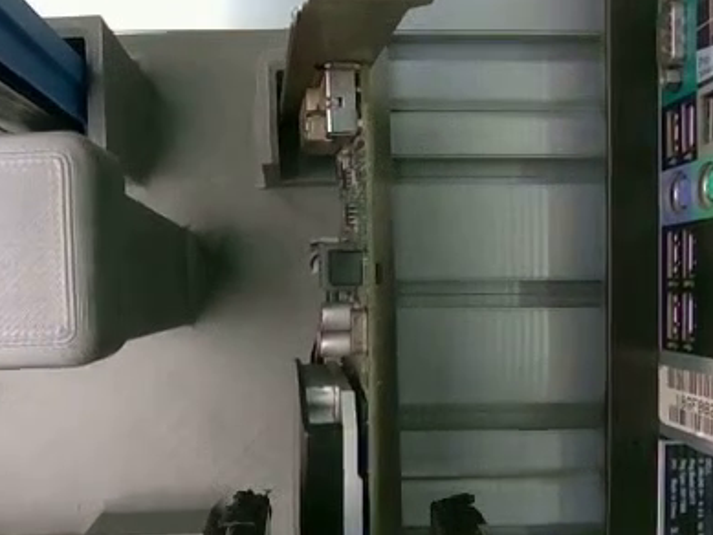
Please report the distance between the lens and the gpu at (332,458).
around 0.152 metres
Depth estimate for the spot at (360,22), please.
around 0.121 metres
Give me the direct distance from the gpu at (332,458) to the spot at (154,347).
around 0.093 metres
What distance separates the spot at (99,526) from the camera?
around 0.205 metres
